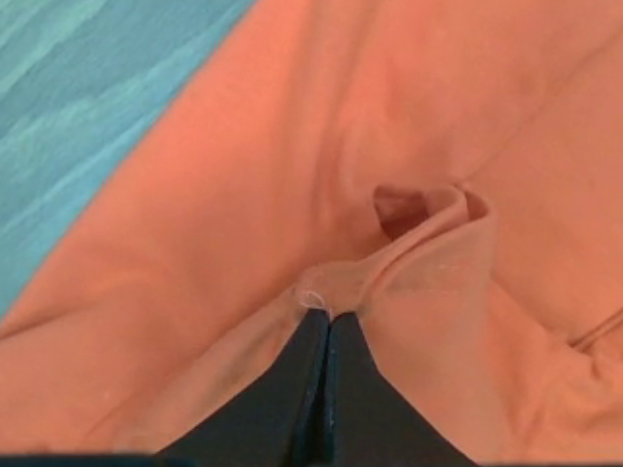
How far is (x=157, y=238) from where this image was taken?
26.1cm

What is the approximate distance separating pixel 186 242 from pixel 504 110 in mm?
116

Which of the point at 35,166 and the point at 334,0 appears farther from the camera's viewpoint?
the point at 35,166

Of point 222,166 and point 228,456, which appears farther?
point 222,166

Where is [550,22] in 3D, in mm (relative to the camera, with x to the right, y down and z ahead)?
(79, -69, 243)

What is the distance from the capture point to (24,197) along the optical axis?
0.271 meters

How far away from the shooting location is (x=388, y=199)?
0.814 feet

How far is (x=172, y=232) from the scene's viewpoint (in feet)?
0.853

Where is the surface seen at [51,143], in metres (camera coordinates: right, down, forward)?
(-0.090, -0.031, 0.267)

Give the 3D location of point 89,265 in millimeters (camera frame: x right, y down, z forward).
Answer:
(-76, 11, 265)

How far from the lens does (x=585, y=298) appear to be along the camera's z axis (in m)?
0.259

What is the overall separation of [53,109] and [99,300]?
0.221 feet

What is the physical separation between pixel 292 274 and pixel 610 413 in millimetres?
125

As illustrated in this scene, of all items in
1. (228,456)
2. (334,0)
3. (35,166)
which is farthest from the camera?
(35,166)

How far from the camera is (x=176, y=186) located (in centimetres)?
25.8

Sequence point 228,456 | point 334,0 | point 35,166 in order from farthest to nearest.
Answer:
1. point 35,166
2. point 334,0
3. point 228,456

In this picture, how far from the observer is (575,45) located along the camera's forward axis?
24.3cm

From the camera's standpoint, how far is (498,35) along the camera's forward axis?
244mm

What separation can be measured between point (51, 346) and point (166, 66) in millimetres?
104

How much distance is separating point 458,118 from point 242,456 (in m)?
0.190

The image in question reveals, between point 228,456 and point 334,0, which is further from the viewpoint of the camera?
point 334,0

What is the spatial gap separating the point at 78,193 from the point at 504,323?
0.156m

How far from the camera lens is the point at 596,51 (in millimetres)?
245
